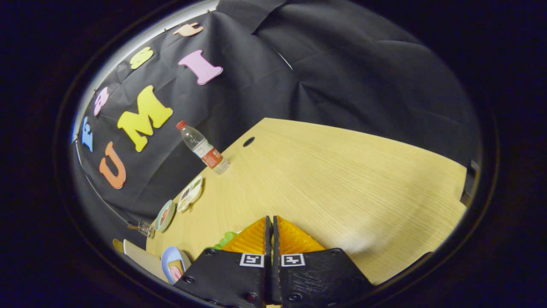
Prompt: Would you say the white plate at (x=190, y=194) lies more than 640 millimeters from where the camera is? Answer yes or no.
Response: No

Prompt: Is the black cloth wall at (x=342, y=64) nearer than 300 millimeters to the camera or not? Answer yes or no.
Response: No

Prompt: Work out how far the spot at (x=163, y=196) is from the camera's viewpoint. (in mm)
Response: Approx. 634 millimeters

